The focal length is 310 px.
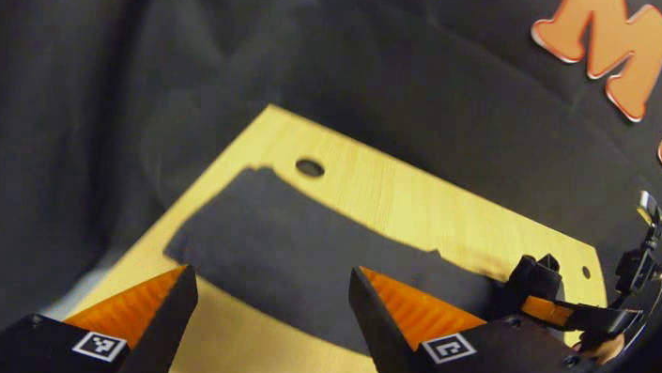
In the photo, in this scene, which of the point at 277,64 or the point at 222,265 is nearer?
the point at 222,265

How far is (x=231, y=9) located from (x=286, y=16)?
0.144 metres

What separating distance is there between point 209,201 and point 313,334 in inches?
10.09

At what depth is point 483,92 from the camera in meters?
0.540

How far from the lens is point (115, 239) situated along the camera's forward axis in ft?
2.470

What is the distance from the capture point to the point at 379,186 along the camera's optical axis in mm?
606

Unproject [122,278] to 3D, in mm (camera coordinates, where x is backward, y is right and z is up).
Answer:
(-274, -231, -134)

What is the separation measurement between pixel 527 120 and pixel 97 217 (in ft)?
3.581

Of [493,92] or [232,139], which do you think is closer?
[493,92]

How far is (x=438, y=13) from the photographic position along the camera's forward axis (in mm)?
468

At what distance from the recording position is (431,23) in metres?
0.488

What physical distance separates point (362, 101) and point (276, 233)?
1.328 feet

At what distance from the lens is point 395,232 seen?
522 mm

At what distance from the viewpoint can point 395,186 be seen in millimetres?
629

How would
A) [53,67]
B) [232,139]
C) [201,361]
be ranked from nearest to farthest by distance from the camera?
1. [201,361]
2. [53,67]
3. [232,139]

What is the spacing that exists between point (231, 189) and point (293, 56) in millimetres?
389

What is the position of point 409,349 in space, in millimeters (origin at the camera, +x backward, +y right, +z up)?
(-83, 28, -61)

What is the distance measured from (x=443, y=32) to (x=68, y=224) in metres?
0.992

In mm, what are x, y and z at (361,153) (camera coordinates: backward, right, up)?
(-674, 69, 82)

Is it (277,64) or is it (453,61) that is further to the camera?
(277,64)

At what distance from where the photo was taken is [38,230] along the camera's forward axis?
0.439 metres

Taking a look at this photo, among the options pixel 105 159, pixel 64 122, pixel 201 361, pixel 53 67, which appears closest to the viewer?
pixel 201 361

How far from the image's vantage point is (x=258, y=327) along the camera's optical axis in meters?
0.311
